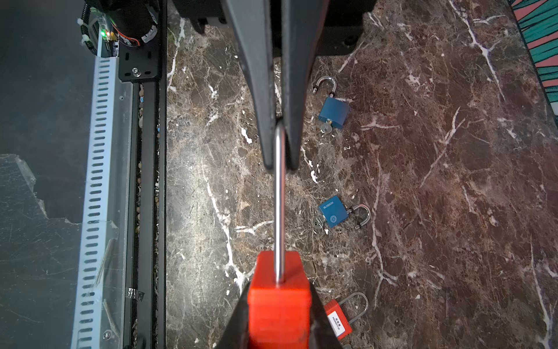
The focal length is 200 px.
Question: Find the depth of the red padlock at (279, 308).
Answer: 2.8in

